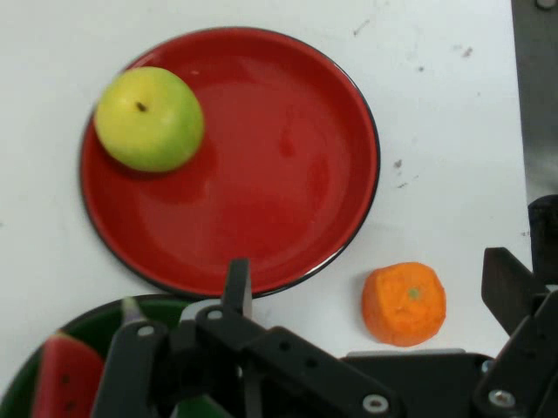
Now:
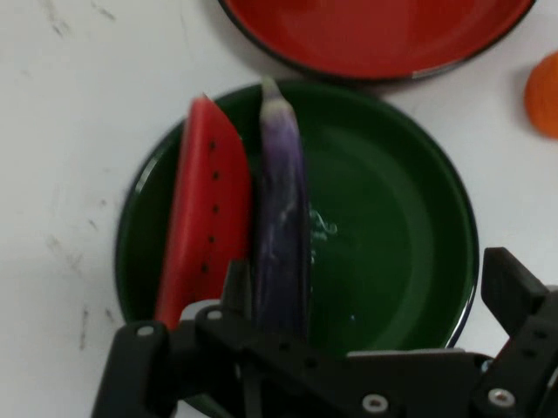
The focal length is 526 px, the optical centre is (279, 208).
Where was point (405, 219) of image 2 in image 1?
out of view
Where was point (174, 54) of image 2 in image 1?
[54, 262]
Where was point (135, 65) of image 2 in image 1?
[16, 274]
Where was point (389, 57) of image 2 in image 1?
hidden
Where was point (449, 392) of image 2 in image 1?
on the gripper
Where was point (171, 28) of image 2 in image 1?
[52, 237]
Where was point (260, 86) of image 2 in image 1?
[123, 303]
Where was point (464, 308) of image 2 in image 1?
out of view
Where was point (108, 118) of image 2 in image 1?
out of view
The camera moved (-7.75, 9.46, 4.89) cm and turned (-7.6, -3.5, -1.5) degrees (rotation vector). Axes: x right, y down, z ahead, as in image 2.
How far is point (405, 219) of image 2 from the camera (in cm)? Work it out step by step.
Same point in image 1: out of view, so can't triangulate
Depth ≈ 34.0 cm
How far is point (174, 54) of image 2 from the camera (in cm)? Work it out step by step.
Same point in image 1: (54, 262)
Lens distortion: small
Corrected for the turn = (54, 262) rotated by (7.6, 3.5, 1.5) degrees = (92, 186)
Parallax in y = 186 − 54 = 132 px
Pixels from centre = 186 − 208 = -22 px
Depth = (focal length × move down − pixels from centre × move ahead) ÷ parallax = (526 × 9.46 − (-22) × 4.89) ÷ 132 = (4975.96 − (-107.58)) ÷ 132 = 5083.54 ÷ 132 = 38.5 cm
